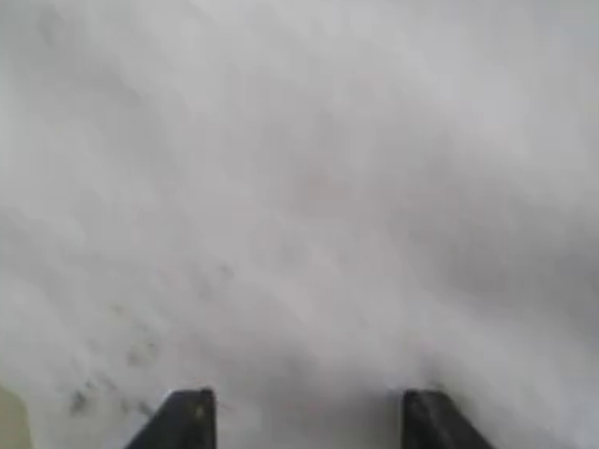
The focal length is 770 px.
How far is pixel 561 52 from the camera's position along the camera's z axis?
12.5 centimetres

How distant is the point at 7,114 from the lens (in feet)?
0.437

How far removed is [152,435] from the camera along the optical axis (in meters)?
0.098

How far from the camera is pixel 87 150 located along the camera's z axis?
5.20 inches

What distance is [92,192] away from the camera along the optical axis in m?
0.132

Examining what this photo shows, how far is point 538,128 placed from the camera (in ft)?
0.411
